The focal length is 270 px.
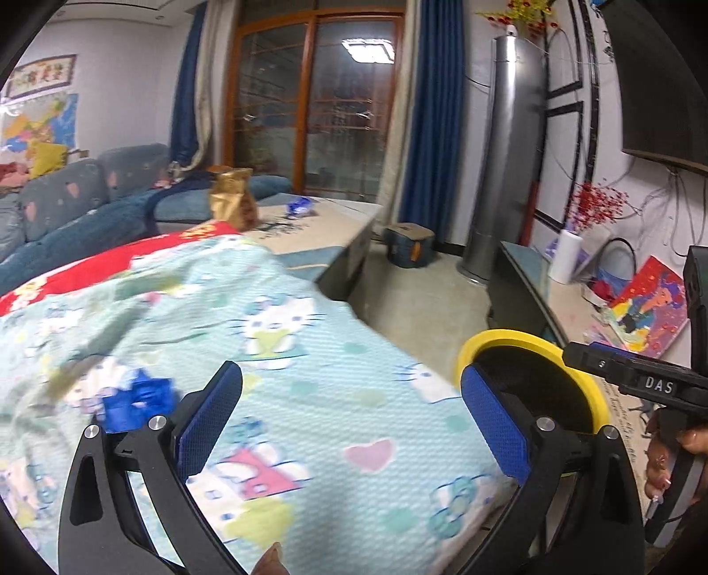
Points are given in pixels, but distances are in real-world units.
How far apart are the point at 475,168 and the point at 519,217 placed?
528 mm

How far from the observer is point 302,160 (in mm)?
2236

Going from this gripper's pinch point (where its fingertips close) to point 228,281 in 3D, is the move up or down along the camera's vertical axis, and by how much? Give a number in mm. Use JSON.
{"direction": "up", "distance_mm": 47}

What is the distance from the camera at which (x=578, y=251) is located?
74.5cm

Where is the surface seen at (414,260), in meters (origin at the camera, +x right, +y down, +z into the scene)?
(0.425, -0.203, 1.803)

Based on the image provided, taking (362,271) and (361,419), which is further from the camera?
(362,271)

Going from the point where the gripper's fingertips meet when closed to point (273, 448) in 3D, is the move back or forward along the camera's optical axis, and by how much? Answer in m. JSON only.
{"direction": "forward", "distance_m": 0.034}

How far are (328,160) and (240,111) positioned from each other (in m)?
1.100

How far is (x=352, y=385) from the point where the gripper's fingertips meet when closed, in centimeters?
10.6

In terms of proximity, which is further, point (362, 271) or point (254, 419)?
point (362, 271)

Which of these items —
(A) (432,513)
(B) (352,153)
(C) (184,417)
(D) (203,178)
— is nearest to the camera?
(C) (184,417)

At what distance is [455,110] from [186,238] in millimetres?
1914

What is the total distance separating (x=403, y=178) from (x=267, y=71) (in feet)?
5.677

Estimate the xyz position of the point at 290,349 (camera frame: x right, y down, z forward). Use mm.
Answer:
(-61, 58, 259)

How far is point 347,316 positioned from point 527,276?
32.49 inches

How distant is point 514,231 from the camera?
159.4cm

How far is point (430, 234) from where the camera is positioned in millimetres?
1799

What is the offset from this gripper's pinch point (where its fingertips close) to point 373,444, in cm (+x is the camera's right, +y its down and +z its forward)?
(1.6, 7.7, 4.5)

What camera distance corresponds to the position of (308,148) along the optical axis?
2.249 metres

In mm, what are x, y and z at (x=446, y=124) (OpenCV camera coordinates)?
(669, -1176, 1587)

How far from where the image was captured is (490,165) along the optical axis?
56.86 inches

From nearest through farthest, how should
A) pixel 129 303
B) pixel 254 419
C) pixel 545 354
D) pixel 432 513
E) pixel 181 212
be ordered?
1. pixel 432 513
2. pixel 254 419
3. pixel 129 303
4. pixel 545 354
5. pixel 181 212

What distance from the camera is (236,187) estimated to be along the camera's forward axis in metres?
0.907

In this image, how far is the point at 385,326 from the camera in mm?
1258

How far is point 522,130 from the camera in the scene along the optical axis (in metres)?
1.248

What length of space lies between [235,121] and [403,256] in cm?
216.7

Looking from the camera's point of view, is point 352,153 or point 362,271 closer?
point 362,271
